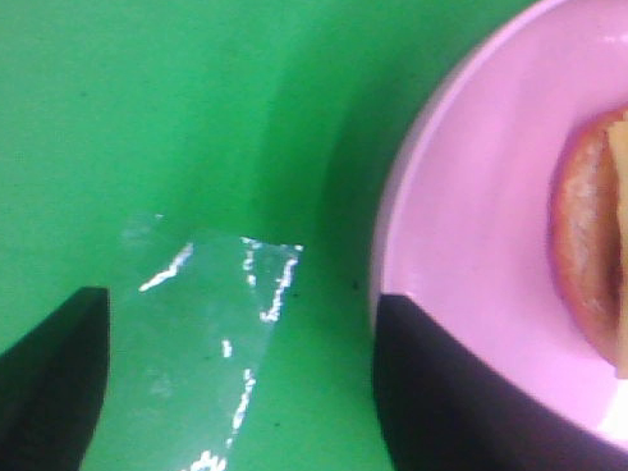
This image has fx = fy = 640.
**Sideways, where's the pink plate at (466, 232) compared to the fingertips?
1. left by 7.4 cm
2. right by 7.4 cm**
2. right by 7.4 cm

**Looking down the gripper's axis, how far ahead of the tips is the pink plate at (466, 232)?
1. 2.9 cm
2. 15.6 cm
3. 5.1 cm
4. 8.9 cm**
4. 8.9 cm

